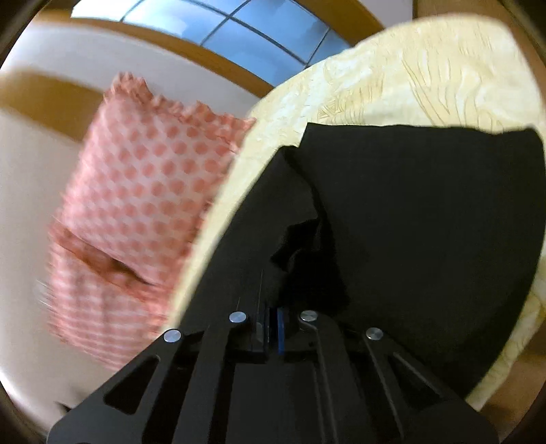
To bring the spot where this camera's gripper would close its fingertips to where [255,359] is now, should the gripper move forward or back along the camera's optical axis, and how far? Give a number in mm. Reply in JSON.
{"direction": "back", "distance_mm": 66}

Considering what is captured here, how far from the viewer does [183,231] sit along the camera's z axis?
15.67 inches

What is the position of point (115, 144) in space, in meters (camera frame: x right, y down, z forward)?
(-0.330, -0.163, 0.326)

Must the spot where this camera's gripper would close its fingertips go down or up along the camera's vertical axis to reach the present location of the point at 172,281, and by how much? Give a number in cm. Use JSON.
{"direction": "down", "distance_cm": 9.5}

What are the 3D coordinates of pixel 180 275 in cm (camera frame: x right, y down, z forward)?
(-19.8, 11.2, 40.9)

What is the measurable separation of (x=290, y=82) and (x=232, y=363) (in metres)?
0.370

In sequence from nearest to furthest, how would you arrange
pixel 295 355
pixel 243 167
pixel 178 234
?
1. pixel 295 355
2. pixel 243 167
3. pixel 178 234

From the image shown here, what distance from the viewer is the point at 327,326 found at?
0.231ft

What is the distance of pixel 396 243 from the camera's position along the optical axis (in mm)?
86

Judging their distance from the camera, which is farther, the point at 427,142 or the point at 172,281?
the point at 172,281

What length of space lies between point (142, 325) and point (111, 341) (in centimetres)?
16.1

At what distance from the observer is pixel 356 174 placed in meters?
0.115

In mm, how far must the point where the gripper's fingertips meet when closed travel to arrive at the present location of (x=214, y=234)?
194

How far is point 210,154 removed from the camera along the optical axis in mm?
385

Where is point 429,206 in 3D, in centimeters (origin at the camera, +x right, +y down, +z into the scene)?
(6.8, -0.7, 7.3)

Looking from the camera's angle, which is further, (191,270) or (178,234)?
(178,234)

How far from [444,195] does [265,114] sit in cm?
32.7

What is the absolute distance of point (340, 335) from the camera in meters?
0.065

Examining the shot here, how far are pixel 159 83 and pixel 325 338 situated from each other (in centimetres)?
66.8

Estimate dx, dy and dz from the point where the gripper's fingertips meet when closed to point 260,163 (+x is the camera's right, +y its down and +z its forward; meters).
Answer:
(-0.017, -0.110, 0.126)

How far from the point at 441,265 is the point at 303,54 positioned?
1.291 metres

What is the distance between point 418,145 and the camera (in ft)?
0.269

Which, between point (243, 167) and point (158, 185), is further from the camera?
point (158, 185)

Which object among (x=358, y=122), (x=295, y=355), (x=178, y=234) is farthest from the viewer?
(x=178, y=234)

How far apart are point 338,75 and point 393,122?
0.127m

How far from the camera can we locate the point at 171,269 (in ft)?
1.373

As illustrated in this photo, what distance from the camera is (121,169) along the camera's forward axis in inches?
13.26
